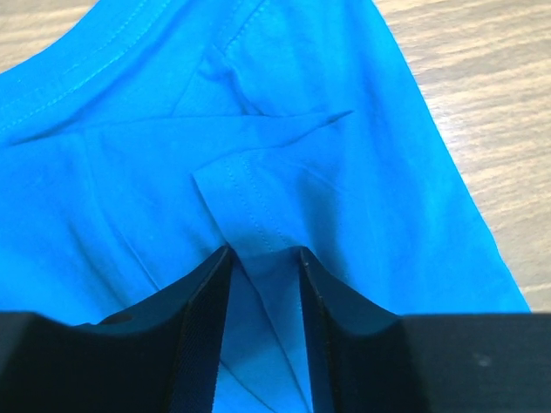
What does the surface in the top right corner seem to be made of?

It seems to be made of wood, or something with a wood-grain finish.

The spot at pixel 424,87 — depth?

15.7 cm

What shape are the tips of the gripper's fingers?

Narrow and tapered

Tell me the distance from the camera to the shirt at 344,155.

14.8 cm

What distance separates the spot at pixel 37,44 from the camera?

14.3 cm

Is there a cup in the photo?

No, there is no cup in view.

